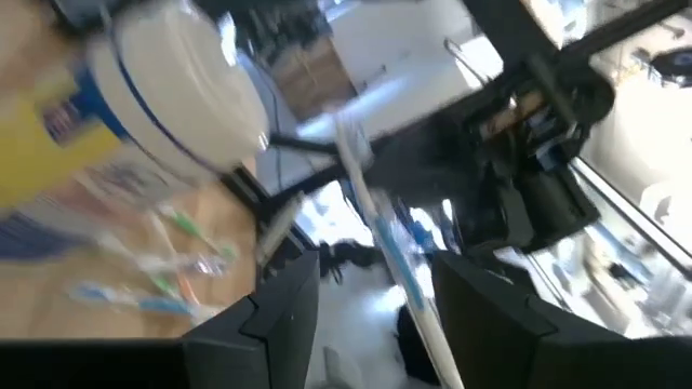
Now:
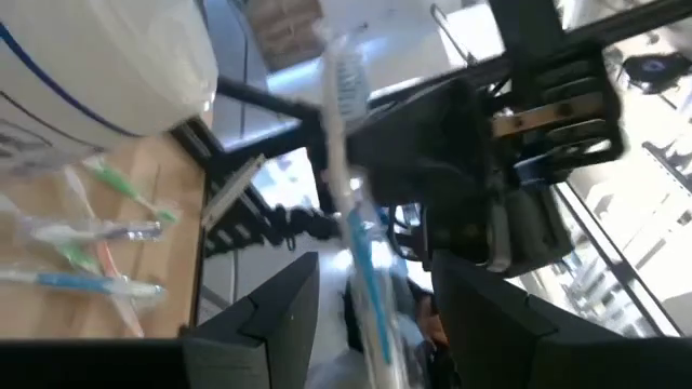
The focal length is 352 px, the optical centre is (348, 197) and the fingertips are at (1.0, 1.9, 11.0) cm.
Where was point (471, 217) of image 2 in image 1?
[489, 205]
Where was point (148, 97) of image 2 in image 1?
[225, 135]
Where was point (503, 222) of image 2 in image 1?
[519, 203]
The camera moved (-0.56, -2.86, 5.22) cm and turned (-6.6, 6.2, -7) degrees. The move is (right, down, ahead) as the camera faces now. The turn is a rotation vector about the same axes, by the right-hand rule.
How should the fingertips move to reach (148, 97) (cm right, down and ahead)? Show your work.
In image 1: (225, 135)
Lens distortion: small
With the camera's turn undone = (225, 135) rotated by (6.6, -6.2, 7) degrees = (188, 70)
Shift in x = 188 − 148 = 40 px
Pixels from centre = 188 − 348 = -160 px
Depth = (focal length × move right − pixels from centre × move ahead) / shift = (352 × (-0.56) − (-160) × 5.22) / 40 = (-197.12 − (-835.2)) / 40 = 638.08 / 40 = 16.0 cm
Right of the camera = (x − centre x) × depth / focal length = (148 − 348) × 16.0 / 352 = -9.1 cm
Down from the camera = (y − centre y) × depth / focal length = (97 − 197) × 16.0 / 352 = -4.5 cm
From the fingertips = (right, down, depth) − fingertips = (-9.1, -4.5, 16.0) − (1.0, 1.9, 11.0) = (-10.1, -6.4, 5.0) cm
Would the fingertips close on that exact spot? no
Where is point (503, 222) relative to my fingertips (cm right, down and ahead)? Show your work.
In image 1: (519, 203)
Lens distortion: small
With the camera's turn undone = (519, 203) rotated by (6.6, -6.2, 7) degrees = (475, 181)
Shift in y = 181 − 222 = -41 px
Pixels from centre = 181 − 197 = -16 px
Depth = (focal length × move down − pixels from centre × move ahead) / shift = (352 × (-2.86) − (-16) × 5.22) / (-41) = (-1006.72 − (-83.52)) / (-41) = -923.2 / (-41) = 22.5 cm
Right of the camera = (x − centre x) × depth / focal length = (503 − 348) × 22.5 / 352 = 9.9 cm
Down from the camera = (y − centre y) × depth / focal length = (222 − 197) × 22.5 / 352 = 1.6 cm
From the fingertips = (right, down, depth) − fingertips = (9.9, 1.6, 22.5) − (1.0, 1.9, 11.0) = (8.9, -0.3, 11.5) cm
Would the fingertips close on that exact spot? no
